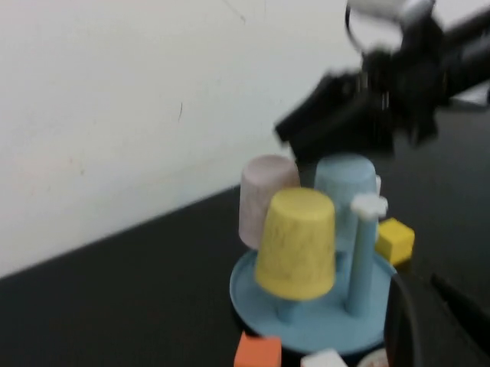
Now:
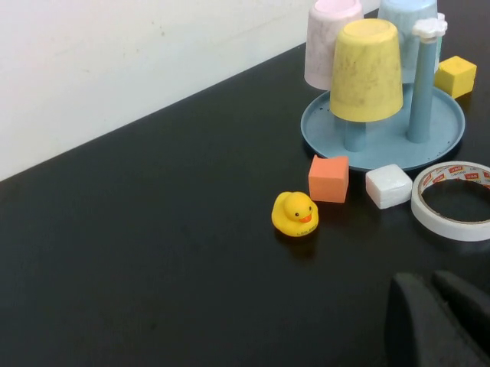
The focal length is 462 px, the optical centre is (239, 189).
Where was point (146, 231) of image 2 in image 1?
out of view
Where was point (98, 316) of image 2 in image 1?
out of view
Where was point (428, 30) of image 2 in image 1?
[367, 208]
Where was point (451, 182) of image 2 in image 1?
out of view
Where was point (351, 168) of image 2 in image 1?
[284, 349]
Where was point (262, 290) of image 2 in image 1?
out of view
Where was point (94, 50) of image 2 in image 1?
out of view
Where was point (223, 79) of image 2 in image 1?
[148, 218]
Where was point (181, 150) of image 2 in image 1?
[86, 307]
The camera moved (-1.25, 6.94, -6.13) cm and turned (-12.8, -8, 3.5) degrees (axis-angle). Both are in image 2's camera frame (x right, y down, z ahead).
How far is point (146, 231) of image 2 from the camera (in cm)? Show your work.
Same point in image 1: out of view, so can't triangulate
Depth by eye ≈ 49.4 cm
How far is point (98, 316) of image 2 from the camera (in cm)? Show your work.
Same point in image 1: out of view, so can't triangulate
Depth by eye ≈ 42.1 cm
